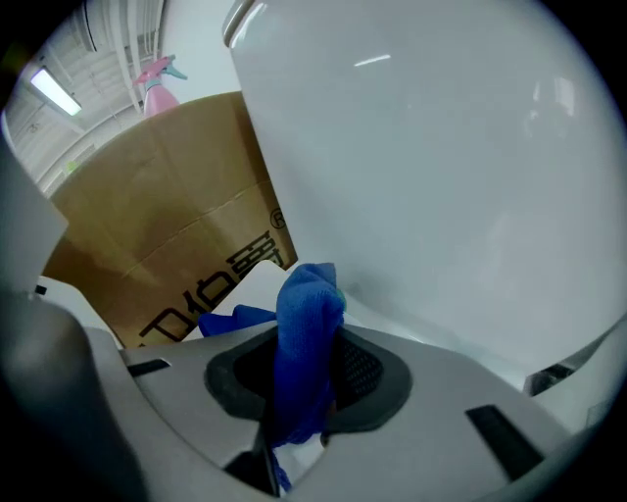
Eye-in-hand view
Estimate how far the cloth at pixel [306, 337] lies from pixel [324, 149] in the physical scene. Use m. Answer in JSON.
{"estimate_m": 0.114}
Determine whether the cloth at pixel [306, 337] is located at a distance greater than 0.03 m from the camera. Answer in JSON.
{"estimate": true}
At what distance from the camera does pixel [348, 258] appear? Use m. Answer in JSON.
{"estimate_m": 0.135}
how about pixel [280, 175], is it farther than 0.26 m from the camera
Answer in JSON.
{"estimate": false}
How far does pixel [216, 256] lie from the point of view of this shot? Use m. Answer in JSON.
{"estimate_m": 0.182}
How far back from pixel [324, 149] is pixel [240, 323] along the optical axis? Use m. Answer in JSON.
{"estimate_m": 0.029}
For this photo, is pixel [223, 191] or pixel [252, 203] closer to the camera? Answer in JSON.
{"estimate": "pixel [223, 191]"}
Distance, pixel [240, 323] to pixel [348, 258]? Use m. Answer in JSON.
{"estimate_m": 0.111}
